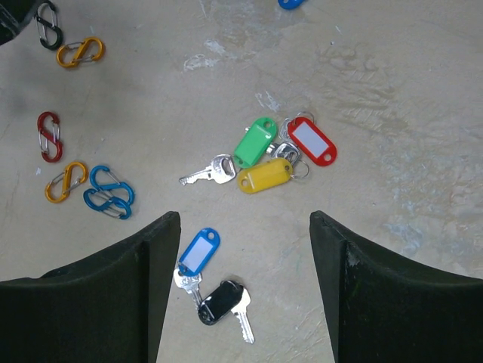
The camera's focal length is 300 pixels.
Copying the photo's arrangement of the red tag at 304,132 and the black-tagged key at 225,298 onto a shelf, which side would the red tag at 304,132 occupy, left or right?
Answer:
right
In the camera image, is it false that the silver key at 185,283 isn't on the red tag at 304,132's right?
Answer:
no
